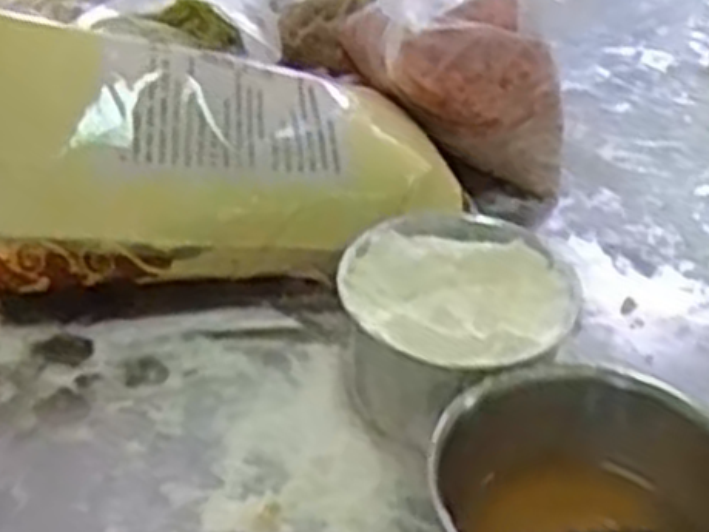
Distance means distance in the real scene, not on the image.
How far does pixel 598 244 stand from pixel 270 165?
0.952 ft

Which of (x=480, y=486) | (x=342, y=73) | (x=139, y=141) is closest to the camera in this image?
(x=480, y=486)

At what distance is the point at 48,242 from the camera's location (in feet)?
2.721

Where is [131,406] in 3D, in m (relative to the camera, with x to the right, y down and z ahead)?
(-0.146, 0.092, 0.783)

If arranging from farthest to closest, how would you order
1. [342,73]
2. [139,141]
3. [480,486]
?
1. [342,73]
2. [139,141]
3. [480,486]

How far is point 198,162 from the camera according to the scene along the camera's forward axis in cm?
81.9

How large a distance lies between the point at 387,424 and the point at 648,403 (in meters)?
0.169

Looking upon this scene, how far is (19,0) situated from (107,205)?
0.470 m

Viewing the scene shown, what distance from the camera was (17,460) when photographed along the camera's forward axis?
0.744 m

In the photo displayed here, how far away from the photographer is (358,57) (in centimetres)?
104.9

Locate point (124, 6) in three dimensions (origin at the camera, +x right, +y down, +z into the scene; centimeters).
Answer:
(-21.3, -23.9, 109.3)

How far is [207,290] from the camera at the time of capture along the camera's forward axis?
0.868m

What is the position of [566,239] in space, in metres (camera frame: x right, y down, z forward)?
(0.173, -0.021, 0.950)

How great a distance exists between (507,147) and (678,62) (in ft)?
1.155

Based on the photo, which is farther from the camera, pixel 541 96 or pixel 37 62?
pixel 541 96

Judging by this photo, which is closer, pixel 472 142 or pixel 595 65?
pixel 472 142

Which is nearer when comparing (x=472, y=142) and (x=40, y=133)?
(x=40, y=133)

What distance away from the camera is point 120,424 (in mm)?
771

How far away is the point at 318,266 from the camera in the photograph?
87.2 centimetres

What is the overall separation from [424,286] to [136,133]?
9.24 inches

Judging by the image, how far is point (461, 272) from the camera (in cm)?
76.3

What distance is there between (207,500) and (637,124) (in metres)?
0.594

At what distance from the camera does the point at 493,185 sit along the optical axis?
100.1 cm
